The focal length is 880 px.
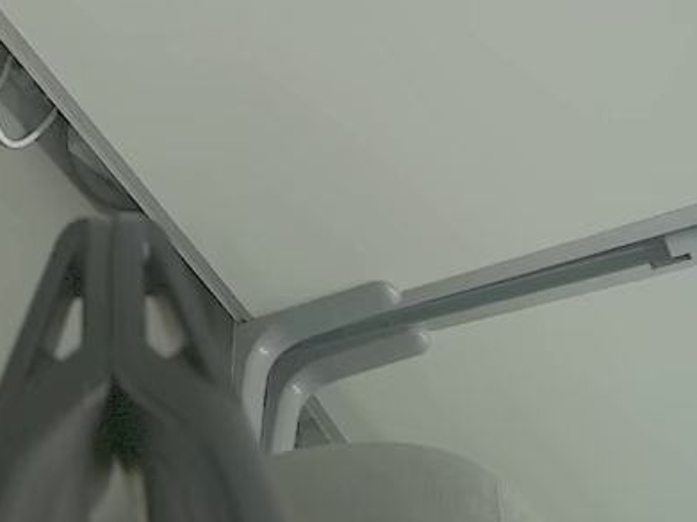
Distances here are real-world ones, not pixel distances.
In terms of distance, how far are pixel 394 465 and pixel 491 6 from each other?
372 millimetres

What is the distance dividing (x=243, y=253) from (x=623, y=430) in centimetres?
49.1

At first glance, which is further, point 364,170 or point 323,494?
point 364,170

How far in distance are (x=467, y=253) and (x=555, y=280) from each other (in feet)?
0.31

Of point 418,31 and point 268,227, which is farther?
point 268,227

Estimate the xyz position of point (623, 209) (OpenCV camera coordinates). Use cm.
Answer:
(24.8, -5.0, 88.8)

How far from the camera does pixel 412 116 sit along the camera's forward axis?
811 mm

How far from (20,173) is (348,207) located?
32.5 centimetres

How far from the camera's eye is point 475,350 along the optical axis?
103.4 centimetres

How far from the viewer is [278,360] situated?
1059 mm

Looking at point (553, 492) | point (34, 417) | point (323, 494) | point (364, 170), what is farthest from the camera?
point (553, 492)

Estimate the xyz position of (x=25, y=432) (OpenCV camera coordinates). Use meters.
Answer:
(-0.027, 0.015, 0.072)

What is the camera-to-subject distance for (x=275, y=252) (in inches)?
36.71

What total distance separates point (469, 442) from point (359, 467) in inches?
17.56

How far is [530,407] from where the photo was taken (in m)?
1.10

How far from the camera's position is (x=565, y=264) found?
0.94m

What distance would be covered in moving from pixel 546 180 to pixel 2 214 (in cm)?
50.2

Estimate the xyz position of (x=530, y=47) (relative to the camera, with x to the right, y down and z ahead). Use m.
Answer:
(0.148, -0.178, 0.762)

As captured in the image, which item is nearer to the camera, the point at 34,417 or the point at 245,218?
the point at 34,417

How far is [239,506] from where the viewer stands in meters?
0.07

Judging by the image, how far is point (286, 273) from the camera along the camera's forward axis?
95.6 centimetres

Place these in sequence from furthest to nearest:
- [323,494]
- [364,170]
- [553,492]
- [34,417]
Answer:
[553,492]
[364,170]
[323,494]
[34,417]

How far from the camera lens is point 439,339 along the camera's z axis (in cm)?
103.0
